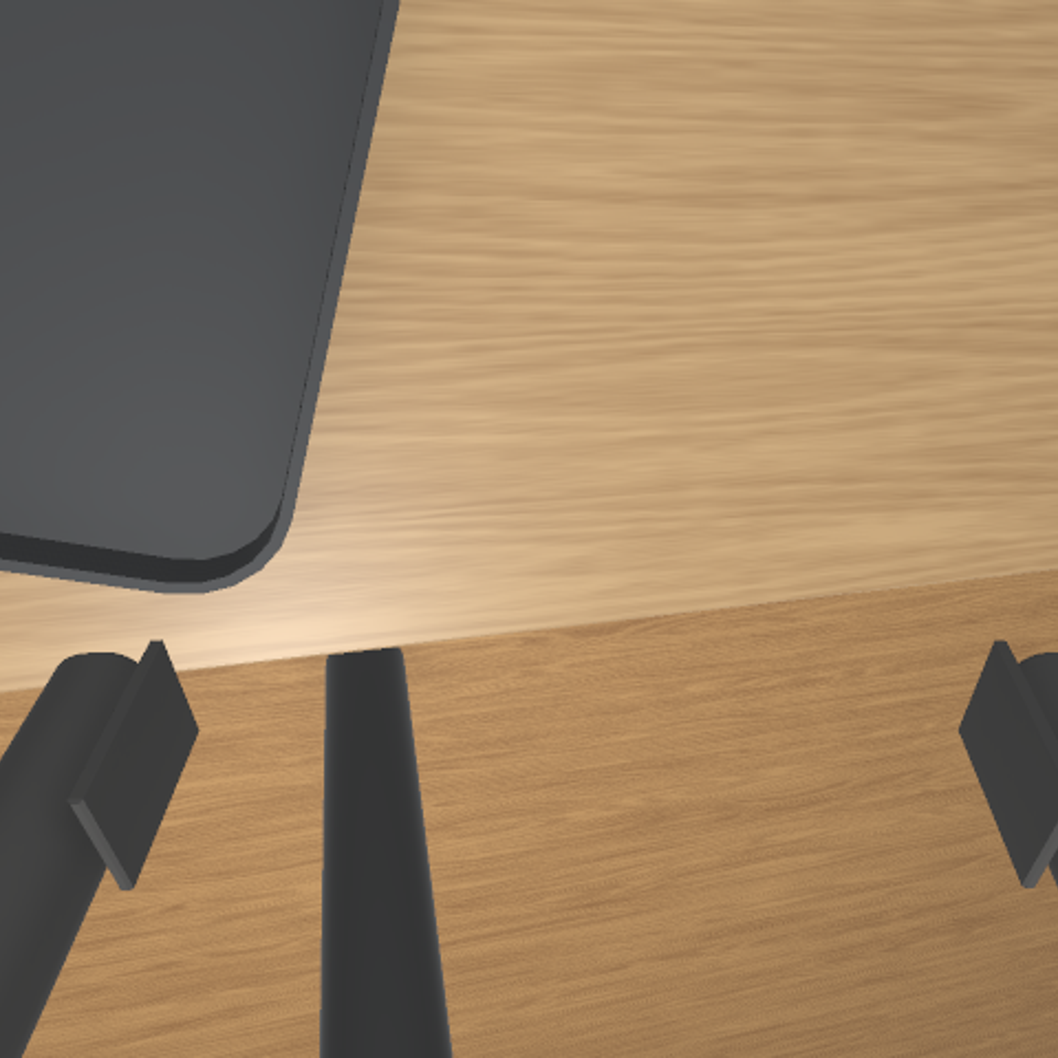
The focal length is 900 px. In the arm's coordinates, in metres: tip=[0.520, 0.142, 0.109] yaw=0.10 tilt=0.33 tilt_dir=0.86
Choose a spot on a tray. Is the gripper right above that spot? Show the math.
Tray: pixel (115, 276)
Spot straight below the gripper: (421, 300)
Offset right in the picture: about -0.082 m
Offset up in the picture: about 0.010 m
Picture right, in the arm's axes = (cos(yaw), sin(yaw)) = (cos(0.10), sin(0.10)) = (0.995, 0.100)
Picture up, in the arm's axes = (-sin(yaw), cos(yaw)) = (-0.100, 0.995)
Move = offset right * picture right + offset up * picture up = -0.082 * (0.995, 0.100) + 0.010 * (-0.100, 0.995) = (-0.083, 0.002) m
Goal = tip + move = (0.520, 0.142) + (-0.083, 0.002) = (0.437, 0.144) m
Distance to move = sqrt((-0.083)^2 + 0.002^2) = 0.083 m
Lined up (within 0.02 m)? 0.083 >= 0.02, so no
